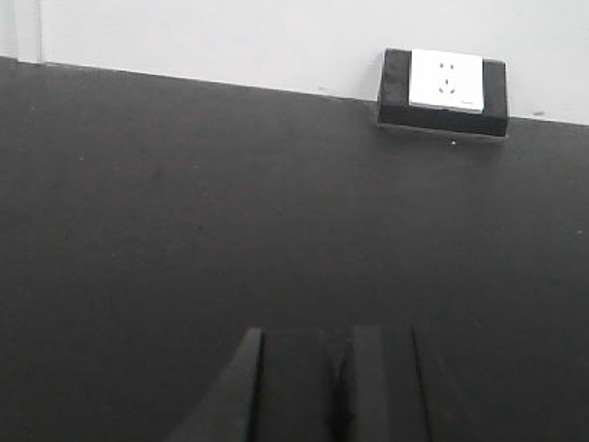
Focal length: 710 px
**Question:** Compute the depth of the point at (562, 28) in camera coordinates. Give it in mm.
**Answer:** 823 mm

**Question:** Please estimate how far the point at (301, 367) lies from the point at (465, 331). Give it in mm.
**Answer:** 357 mm

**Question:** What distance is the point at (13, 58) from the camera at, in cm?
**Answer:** 89.6 cm

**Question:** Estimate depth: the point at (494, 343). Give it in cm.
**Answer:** 43.6 cm

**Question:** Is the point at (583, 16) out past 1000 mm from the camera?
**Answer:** nope

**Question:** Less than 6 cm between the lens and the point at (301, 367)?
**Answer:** nope

